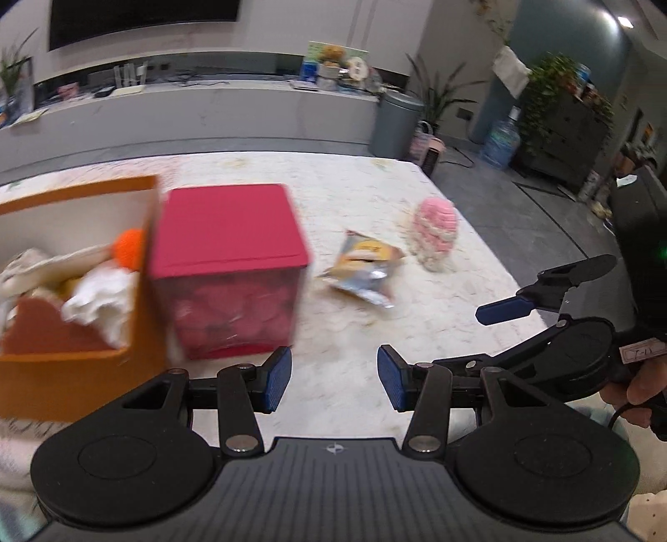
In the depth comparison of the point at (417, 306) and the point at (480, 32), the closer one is the point at (417, 306).
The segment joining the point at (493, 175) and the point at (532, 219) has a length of 54.2 cm.
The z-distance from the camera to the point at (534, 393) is 7.3 cm.
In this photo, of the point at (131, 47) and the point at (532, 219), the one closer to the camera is the point at (131, 47).
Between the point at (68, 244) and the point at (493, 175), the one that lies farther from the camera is the point at (493, 175).
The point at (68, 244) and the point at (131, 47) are 175.9 cm apart.
